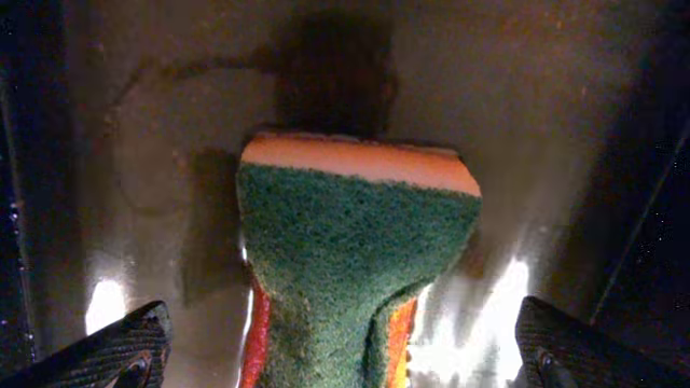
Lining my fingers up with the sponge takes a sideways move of 4 mm right.
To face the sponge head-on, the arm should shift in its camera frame up.
